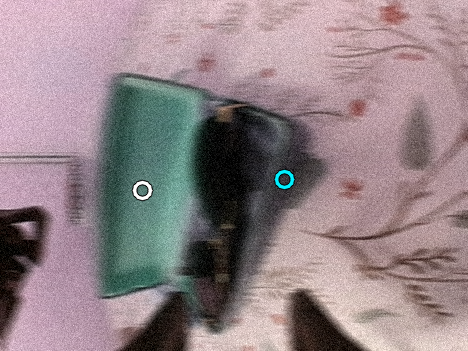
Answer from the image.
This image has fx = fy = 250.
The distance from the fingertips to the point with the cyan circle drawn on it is 2.4 inches.
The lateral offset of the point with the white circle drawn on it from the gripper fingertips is 2.4 inches to the left.
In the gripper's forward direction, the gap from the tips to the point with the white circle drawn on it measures 2.9 inches.
